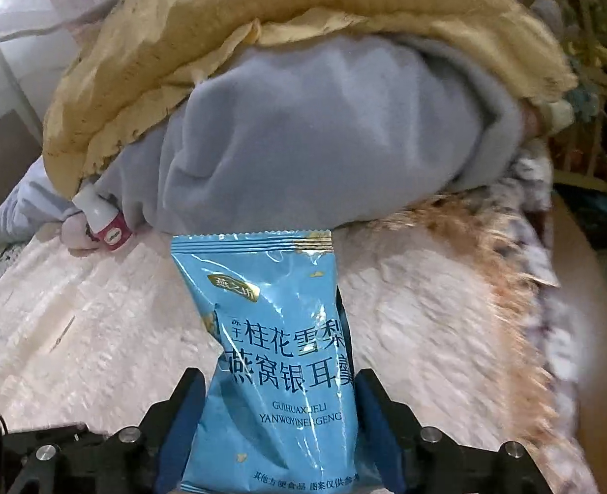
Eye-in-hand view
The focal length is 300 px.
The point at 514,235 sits 161 mm from the camera.
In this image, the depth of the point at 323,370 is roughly 99 mm.
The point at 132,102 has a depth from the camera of 272 mm.
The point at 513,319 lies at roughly 130 mm from the camera.
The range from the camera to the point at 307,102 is 155 mm.
